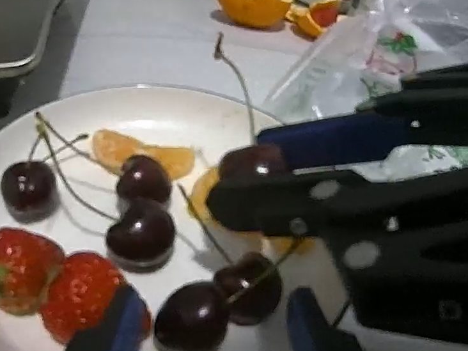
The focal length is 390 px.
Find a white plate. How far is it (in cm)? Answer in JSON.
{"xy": [211, 123], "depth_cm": 22.7}
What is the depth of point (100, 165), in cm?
20.5
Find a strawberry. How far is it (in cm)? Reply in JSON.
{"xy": [16, 261], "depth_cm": 12.5}
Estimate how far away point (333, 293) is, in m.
0.142
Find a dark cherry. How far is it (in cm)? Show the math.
Position in the image: (190, 328)
Edges: (155, 320), (228, 320)
Apparent size = 228 − 155 = 73 px
Actual size ≈ 2.5 cm
Distance = focal length × actual size ÷ apparent size = 390 × 2.5 ÷ 73 = 13.4 cm
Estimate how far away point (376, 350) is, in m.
0.151
